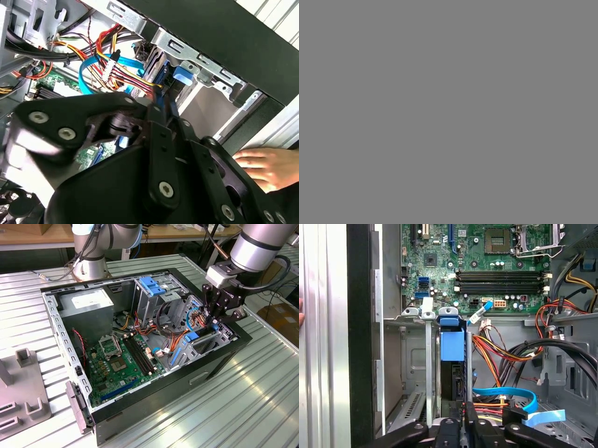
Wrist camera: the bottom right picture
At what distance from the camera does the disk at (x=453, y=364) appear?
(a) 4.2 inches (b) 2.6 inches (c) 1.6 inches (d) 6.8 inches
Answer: d
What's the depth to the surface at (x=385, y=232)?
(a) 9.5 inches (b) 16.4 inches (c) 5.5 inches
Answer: a
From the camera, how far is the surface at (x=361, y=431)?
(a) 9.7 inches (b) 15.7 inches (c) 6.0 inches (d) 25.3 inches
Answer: c
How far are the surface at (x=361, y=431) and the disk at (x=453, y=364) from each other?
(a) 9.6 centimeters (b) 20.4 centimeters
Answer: a
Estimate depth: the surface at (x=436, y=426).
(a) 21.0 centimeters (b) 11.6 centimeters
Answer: b
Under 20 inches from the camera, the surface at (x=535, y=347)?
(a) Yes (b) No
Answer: a
